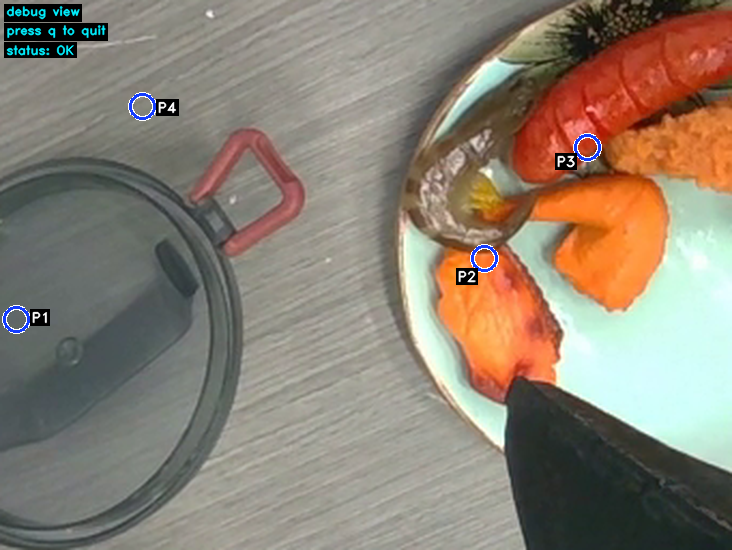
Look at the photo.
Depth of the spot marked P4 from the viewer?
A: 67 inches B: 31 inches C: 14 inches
C
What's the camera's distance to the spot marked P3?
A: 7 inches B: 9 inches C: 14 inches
C
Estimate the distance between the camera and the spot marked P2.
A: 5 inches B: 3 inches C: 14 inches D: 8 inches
C
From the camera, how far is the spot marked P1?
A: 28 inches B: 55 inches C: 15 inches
C
